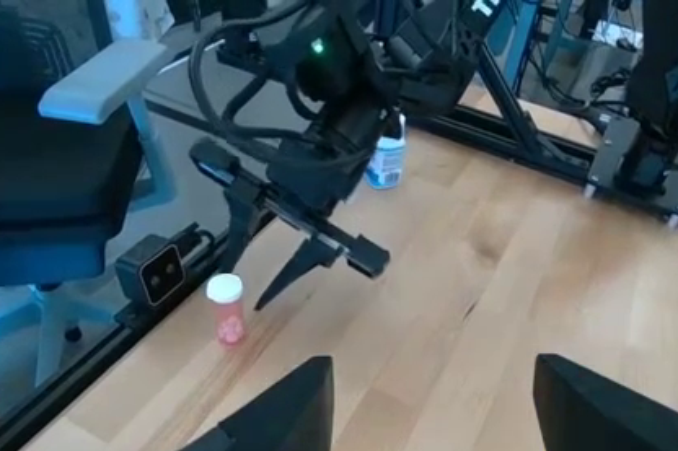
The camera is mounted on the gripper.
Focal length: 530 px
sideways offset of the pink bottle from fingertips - 14 cm to the left.
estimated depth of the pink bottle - 41 cm.
